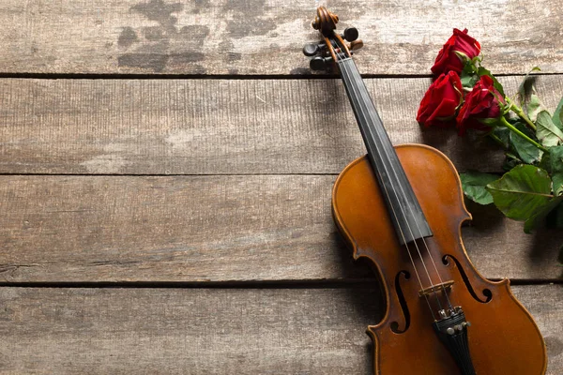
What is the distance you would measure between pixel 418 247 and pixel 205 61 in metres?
0.61

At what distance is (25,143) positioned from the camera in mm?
1137

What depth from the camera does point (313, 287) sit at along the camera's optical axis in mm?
1069

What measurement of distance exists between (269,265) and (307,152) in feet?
0.81

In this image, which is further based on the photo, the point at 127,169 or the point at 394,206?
the point at 127,169

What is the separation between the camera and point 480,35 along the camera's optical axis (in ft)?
4.01

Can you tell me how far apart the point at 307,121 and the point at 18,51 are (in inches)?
25.7

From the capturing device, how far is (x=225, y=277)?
1066mm

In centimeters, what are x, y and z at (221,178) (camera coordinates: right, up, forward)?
(-12, 2, 112)

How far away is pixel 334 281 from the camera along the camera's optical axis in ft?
3.51

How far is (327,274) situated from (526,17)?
2.44 ft

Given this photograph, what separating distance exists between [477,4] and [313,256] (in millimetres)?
692

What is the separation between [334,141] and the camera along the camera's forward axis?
1139 mm

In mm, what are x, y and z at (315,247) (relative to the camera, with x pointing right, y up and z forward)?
(68, -118, 1082)

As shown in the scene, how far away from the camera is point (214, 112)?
1155mm

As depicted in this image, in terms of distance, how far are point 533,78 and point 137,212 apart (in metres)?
0.89

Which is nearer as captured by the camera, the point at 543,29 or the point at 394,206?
the point at 394,206

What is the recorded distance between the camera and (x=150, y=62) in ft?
3.89

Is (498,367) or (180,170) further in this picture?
(180,170)

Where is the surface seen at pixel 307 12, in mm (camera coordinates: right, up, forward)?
(58, 392, 1221)

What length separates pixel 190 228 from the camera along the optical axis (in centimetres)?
109
